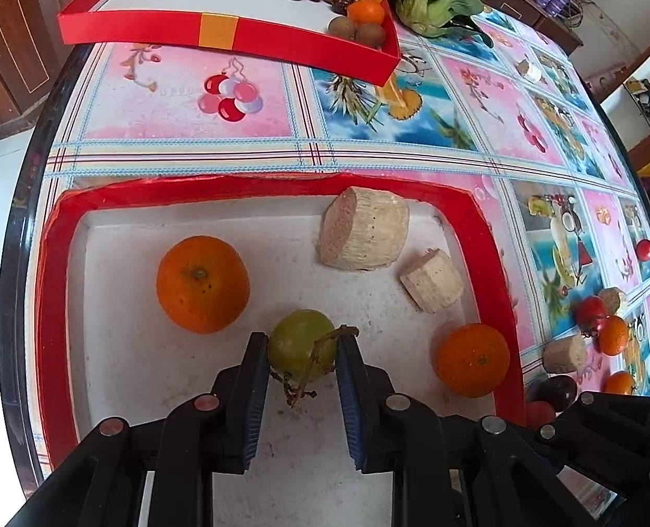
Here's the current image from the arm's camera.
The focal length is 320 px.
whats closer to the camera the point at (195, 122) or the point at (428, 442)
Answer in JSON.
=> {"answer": "point at (428, 442)"}
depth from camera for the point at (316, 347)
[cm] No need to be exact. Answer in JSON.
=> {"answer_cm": 11}
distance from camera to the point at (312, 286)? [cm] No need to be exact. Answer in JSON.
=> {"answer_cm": 14}
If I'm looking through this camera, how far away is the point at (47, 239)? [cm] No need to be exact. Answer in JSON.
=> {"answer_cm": 9}
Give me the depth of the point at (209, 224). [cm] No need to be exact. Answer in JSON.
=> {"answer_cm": 14}
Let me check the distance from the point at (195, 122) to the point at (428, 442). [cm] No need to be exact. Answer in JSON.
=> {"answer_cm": 19}
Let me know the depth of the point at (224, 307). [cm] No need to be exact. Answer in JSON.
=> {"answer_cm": 11}
